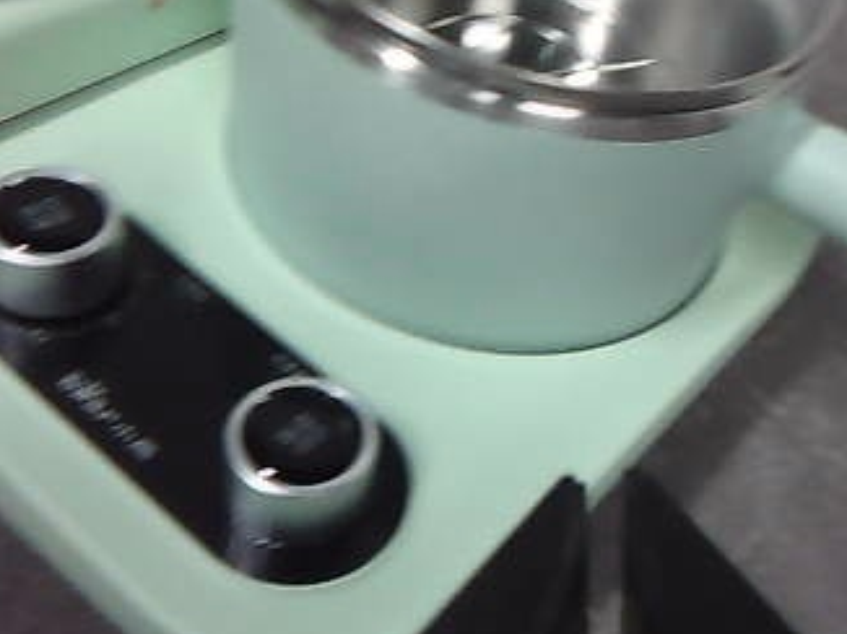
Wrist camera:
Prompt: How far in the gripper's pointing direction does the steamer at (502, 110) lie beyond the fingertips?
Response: 14.3 cm

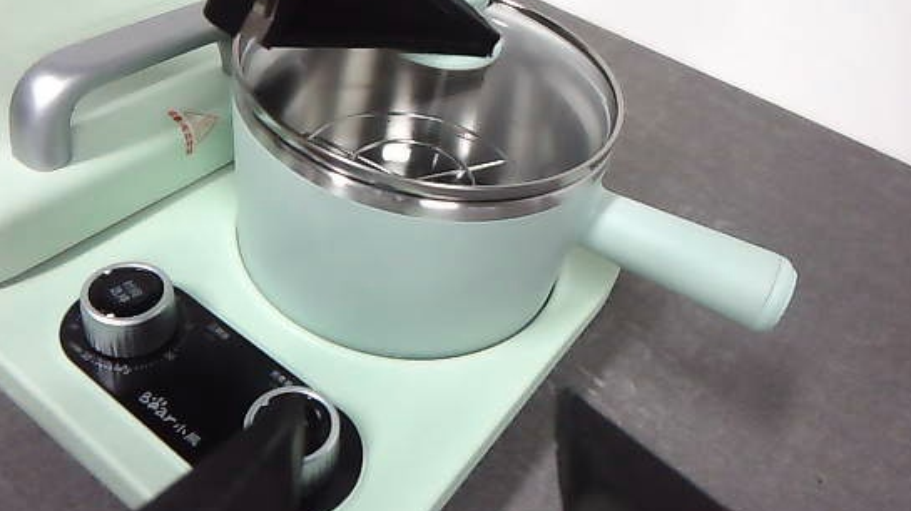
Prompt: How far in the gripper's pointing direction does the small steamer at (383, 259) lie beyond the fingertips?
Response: 14.6 cm

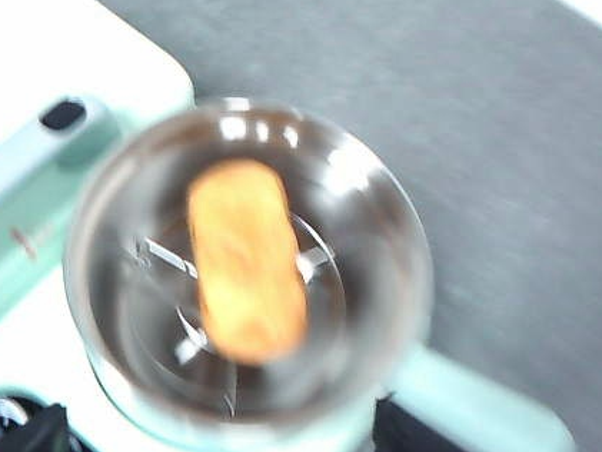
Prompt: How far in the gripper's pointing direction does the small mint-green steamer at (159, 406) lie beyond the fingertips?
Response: 10.2 cm

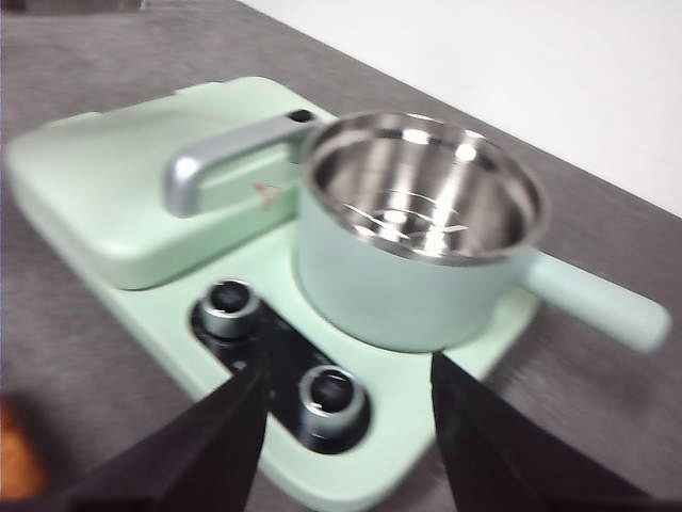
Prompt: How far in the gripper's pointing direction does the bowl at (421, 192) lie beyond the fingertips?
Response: 25.1 cm

